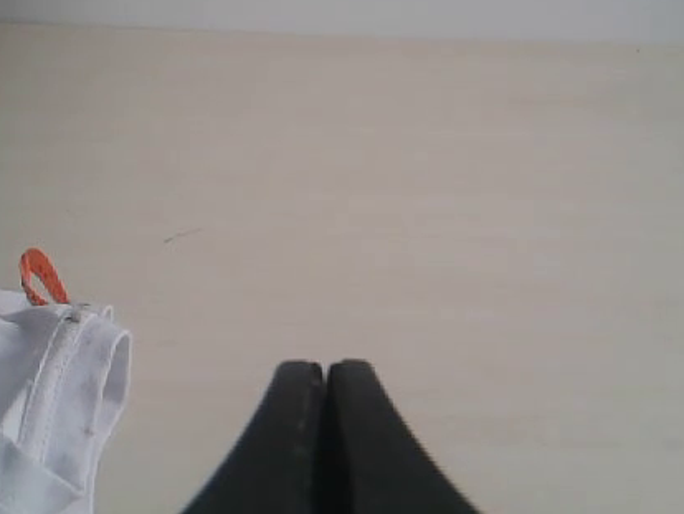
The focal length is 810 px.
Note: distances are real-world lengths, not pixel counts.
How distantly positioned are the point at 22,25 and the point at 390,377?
467 mm

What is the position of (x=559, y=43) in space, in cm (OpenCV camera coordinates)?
(18.6, -18.3, 69.5)

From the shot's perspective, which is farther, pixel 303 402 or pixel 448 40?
pixel 448 40

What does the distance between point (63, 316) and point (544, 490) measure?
0.657ft

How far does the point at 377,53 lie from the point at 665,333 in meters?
0.343

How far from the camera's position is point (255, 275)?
0.422 m

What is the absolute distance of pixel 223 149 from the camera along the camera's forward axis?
0.519m

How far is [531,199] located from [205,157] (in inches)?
8.01

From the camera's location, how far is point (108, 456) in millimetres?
328

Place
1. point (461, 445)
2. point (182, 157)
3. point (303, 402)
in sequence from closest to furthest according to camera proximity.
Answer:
point (303, 402) → point (461, 445) → point (182, 157)

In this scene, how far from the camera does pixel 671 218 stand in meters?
0.492

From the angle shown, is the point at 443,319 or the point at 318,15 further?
the point at 318,15

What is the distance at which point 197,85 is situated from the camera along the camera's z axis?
1.929 feet

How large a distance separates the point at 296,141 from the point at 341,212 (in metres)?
0.085

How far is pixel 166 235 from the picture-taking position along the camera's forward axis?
443 millimetres

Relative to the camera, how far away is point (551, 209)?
0.491 meters

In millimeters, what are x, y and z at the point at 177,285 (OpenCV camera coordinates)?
(-83, 14, 412)

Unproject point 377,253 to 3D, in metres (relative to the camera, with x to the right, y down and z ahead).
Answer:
(0.019, -0.002, 0.444)

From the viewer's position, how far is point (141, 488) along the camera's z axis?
31.7cm

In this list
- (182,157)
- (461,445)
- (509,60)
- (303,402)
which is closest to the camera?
(303,402)

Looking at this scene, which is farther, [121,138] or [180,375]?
[121,138]

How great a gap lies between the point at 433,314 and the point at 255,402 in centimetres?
10.4

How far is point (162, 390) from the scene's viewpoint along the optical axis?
35.5 centimetres
